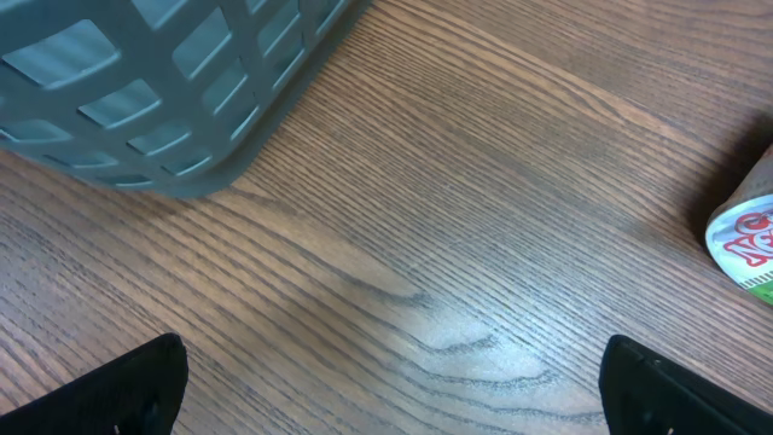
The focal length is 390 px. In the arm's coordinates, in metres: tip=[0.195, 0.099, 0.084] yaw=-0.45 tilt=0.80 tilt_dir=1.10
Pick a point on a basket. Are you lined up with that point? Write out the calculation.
Basket: at (143, 80)
Spot straight below the gripper: (381, 358)
Offset right in the picture ≈ -0.071 m
Offset up in the picture ≈ 0.075 m
Picture right, in the arm's axes = (cos(yaw), sin(yaw)) = (cos(-0.45), sin(-0.45)) = (0.900, -0.435)
Picture up, in the arm's axes = (-sin(yaw), cos(yaw)) = (0.435, 0.900)
Move = offset right × picture right + offset up × picture up = -0.071 × (0.900, -0.435) + 0.075 × (0.435, 0.900) = (-0.031, 0.098) m
Goal = tip + move = (0.195, 0.099) + (-0.031, 0.098) = (0.164, 0.197) m
Length of the move = √((-0.031)² + 0.098²) = 0.103 m
Lined up (within 0.02 m)? 0.103 ≥ 0.02, so no
